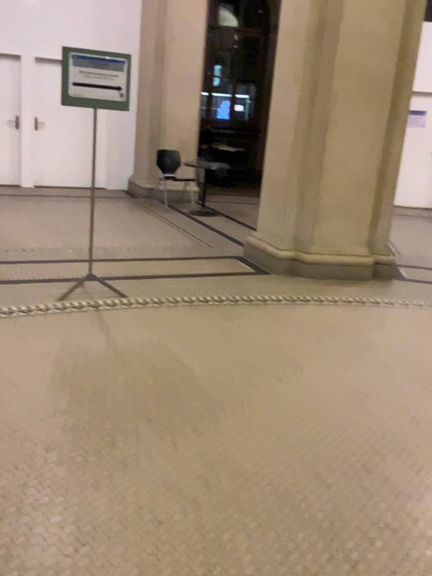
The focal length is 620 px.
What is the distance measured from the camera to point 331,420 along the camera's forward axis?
3.19m

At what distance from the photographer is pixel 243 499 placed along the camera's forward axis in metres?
2.51

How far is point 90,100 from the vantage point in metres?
4.40

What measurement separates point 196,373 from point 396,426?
112 cm

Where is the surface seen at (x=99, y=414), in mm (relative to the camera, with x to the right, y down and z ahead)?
(-570, 617, 3052)

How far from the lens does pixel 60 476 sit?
2.56m

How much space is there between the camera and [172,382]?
346 cm

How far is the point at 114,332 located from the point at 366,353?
1.68 m

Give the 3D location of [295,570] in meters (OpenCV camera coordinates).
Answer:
(0.27, 0.96, 2.16)

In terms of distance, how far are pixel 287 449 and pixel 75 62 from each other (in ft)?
10.0

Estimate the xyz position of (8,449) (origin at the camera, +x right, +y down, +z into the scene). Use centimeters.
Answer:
(-90, 70, 271)

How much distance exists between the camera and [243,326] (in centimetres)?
446

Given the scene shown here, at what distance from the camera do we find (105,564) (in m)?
2.10

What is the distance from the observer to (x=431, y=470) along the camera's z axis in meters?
2.84

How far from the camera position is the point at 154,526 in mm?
2307
